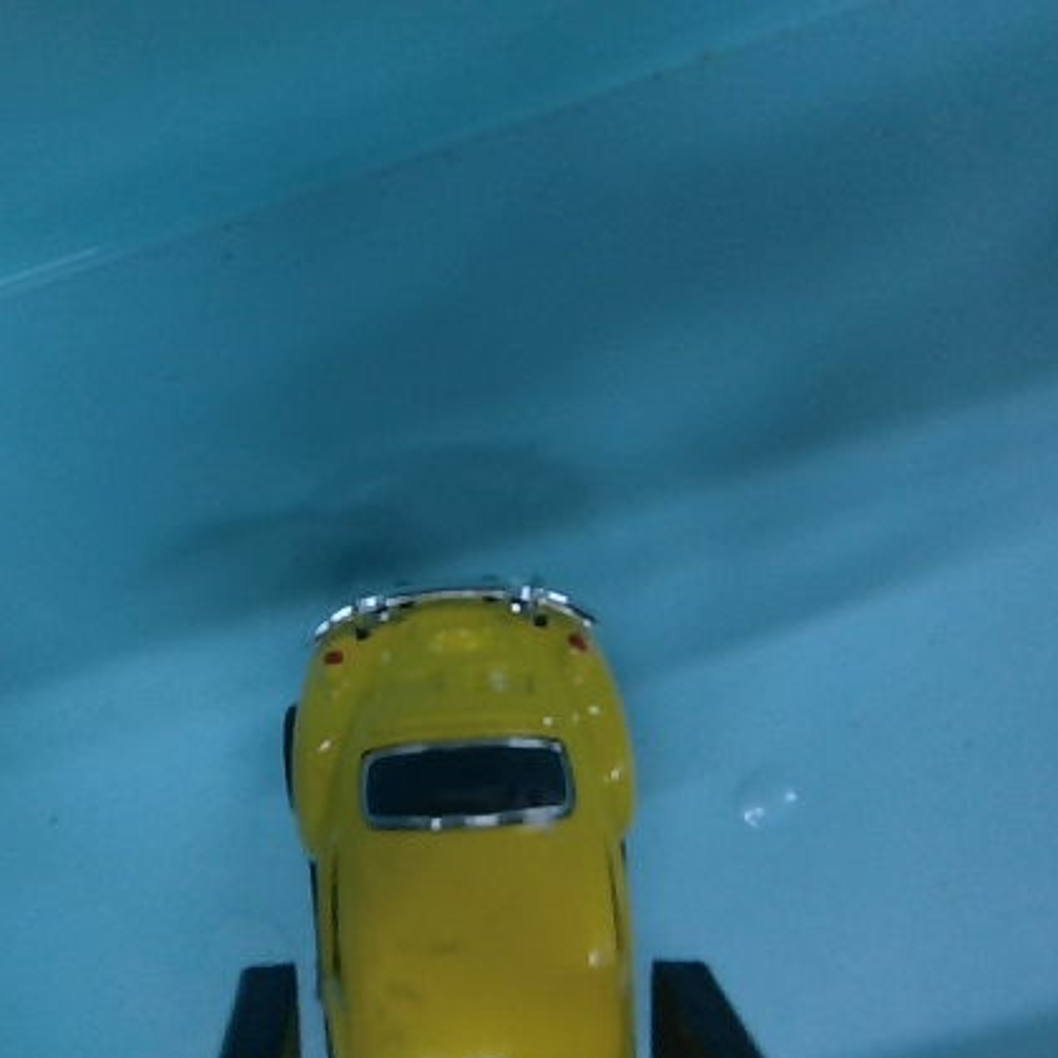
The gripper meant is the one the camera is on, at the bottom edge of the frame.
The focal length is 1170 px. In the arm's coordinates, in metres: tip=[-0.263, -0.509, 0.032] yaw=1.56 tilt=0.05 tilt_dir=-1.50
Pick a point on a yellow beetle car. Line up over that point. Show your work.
Yellow beetle car: at (470, 885)
Going straight down, the gripper lands at: (475, 1036)
Gap right in the image ≈ 0.000 m
Gap up in the image ≈ 0.029 m
Image right, in the arm's axes = (cos(yaw), sin(yaw)) = (cos(1.56), sin(1.56)) = (0.011, 1.000)
Image up, in the arm's axes = (-sin(yaw), cos(yaw)) = (-1.000, 0.011)
Move = gap right × image right + gap up × image up = 0.000 × (0.011, 1.000) + 0.029 × (-1.000, 0.011) = (-0.029, 0.000) m
Target = tip + move = (-0.263, -0.509) + (-0.029, 0.000) = (-0.292, -0.509) m
Distance to move = √((-0.029)² + 0.000²) = 0.029 m
Lined up to begin with (within 0.02 m)? 0.029 ≥ 0.02, so no
